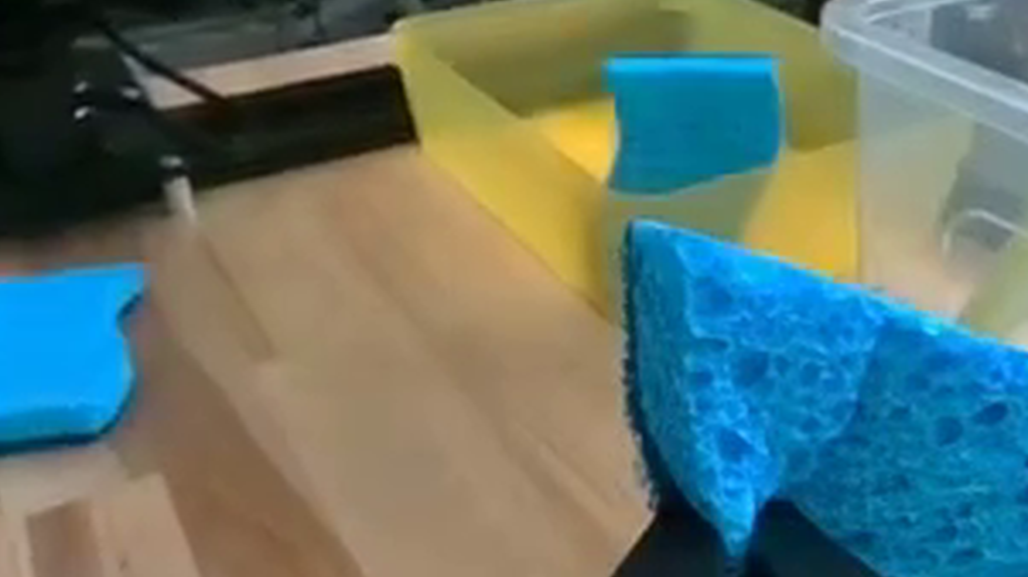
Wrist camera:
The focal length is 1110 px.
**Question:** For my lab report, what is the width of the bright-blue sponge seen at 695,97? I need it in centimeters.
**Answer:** ~6.0 centimeters

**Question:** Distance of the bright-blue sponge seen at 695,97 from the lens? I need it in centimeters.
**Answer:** ~39.6 centimeters

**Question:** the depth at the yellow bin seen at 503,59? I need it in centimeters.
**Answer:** ~61.0 centimeters

